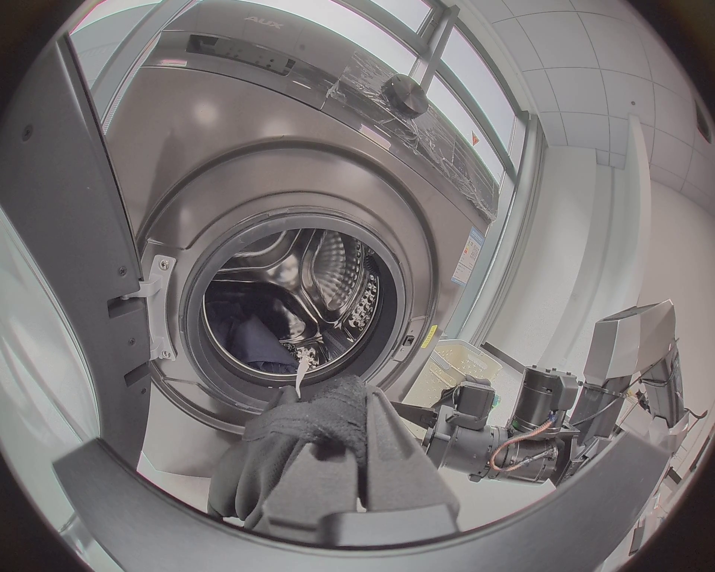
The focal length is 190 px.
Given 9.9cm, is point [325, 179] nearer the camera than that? No
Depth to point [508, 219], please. ~161.8cm
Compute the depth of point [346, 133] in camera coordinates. ~17.0cm
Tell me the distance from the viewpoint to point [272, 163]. ~16.1cm
